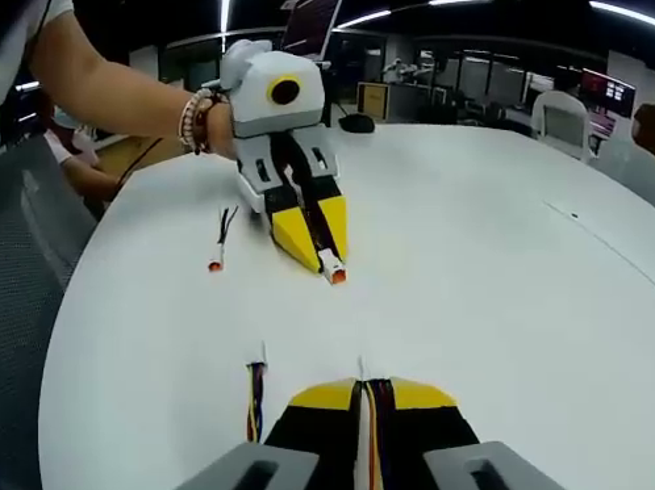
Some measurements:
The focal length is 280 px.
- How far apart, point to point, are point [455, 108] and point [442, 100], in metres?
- 0.306 metres.
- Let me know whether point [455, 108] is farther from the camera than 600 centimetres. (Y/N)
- N.
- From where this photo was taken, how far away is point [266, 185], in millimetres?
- 202 millimetres.
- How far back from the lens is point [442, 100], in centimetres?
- 441.7 centimetres.
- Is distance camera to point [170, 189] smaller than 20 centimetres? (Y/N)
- N.
